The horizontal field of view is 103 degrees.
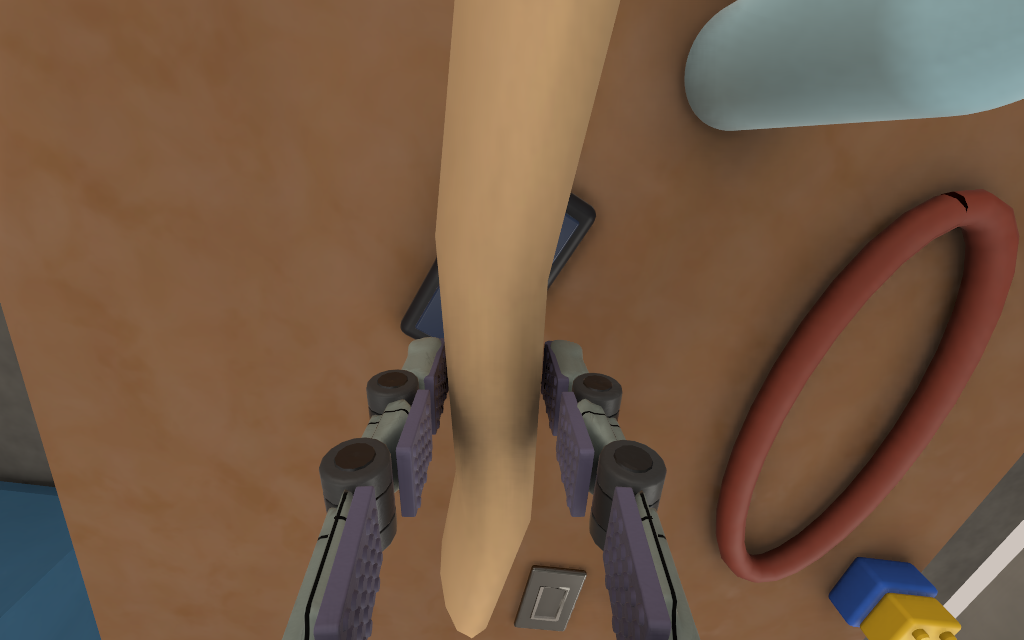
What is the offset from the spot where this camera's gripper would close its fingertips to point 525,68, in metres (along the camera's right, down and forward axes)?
(0.008, -0.065, -0.073)

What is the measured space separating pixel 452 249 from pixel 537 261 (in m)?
0.019

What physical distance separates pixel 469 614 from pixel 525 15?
20.5 cm

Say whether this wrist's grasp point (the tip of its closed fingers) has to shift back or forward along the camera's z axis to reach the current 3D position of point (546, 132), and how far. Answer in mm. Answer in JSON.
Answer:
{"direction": "back", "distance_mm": 67}

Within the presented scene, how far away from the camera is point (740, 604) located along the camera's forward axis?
1.322 feet

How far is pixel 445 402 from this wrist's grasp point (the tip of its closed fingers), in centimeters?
17.0

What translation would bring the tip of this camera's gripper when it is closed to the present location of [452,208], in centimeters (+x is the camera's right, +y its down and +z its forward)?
(-0.7, -4.8, -5.3)

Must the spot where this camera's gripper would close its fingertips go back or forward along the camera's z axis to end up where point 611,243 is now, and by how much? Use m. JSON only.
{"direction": "forward", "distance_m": 0.119}

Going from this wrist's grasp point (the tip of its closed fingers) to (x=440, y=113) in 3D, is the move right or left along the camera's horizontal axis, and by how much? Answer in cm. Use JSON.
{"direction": "left", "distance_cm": 3.4}

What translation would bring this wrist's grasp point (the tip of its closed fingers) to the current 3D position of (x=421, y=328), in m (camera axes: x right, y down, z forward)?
(-0.051, -0.019, 0.118)

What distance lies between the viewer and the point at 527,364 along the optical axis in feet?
0.339

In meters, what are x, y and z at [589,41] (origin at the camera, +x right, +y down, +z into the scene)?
(0.013, -0.046, 0.067)

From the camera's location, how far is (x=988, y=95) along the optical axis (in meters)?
0.105

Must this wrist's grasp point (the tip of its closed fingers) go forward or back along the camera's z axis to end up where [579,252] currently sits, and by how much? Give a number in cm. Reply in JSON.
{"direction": "forward", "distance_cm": 12.0}

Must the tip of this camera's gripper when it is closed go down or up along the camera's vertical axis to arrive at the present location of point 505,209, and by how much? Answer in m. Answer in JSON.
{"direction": "up", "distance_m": 0.045}

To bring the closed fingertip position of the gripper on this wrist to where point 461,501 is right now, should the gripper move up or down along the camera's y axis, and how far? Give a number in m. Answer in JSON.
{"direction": "down", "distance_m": 0.042}

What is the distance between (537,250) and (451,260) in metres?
0.019

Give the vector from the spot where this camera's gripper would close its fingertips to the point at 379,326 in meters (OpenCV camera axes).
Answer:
(-0.083, -0.020, 0.135)

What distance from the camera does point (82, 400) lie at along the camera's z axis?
0.286 meters

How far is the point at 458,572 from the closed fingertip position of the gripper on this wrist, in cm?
8.4
